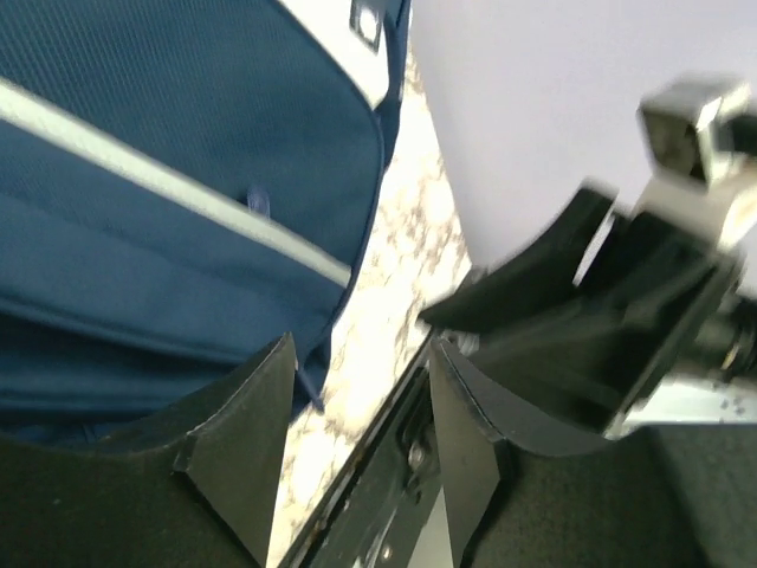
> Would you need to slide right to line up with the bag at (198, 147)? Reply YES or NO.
NO
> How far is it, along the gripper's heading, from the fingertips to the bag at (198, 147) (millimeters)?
83 millimeters
